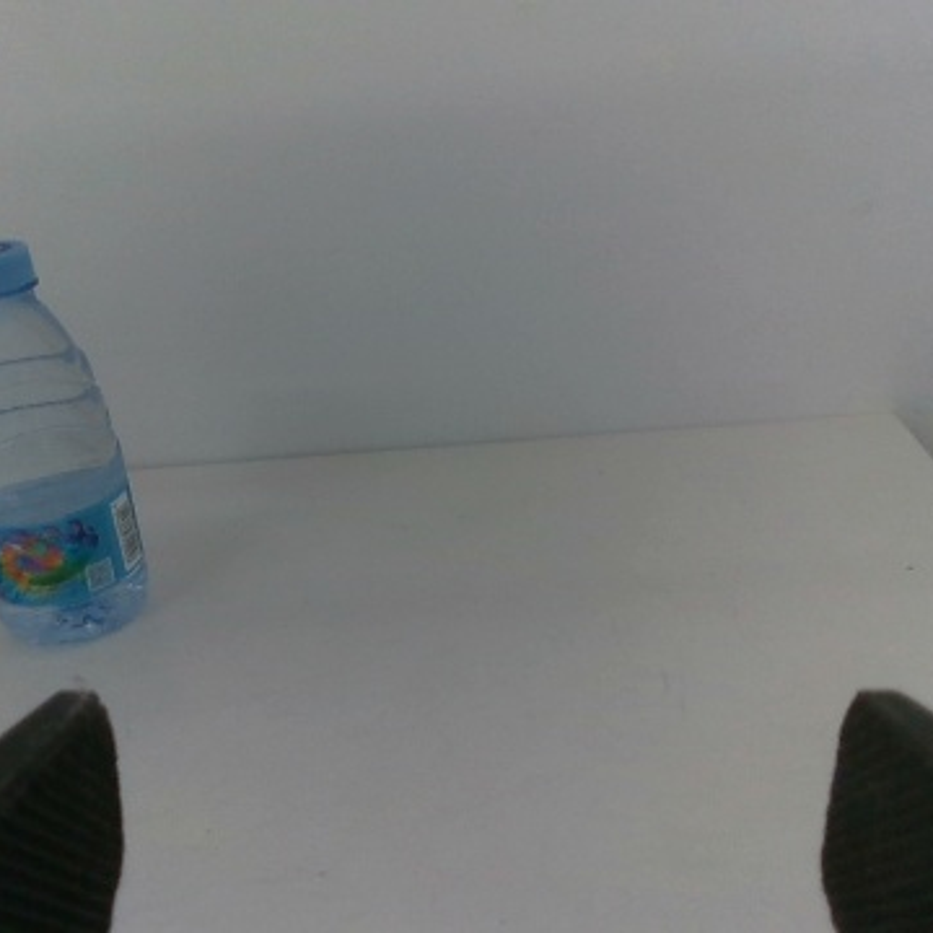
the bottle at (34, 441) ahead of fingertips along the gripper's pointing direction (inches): 14
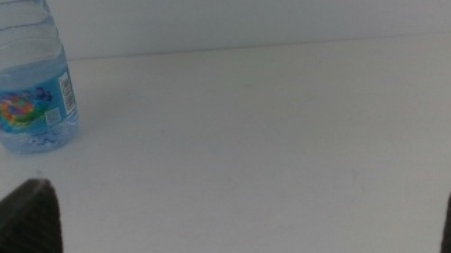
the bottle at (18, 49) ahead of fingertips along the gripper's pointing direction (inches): 14
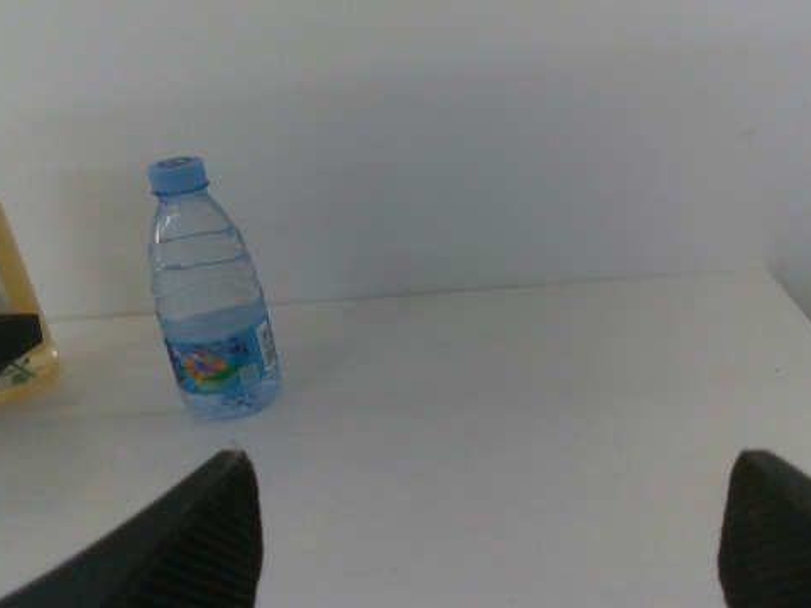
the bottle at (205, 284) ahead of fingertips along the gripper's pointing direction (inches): 14
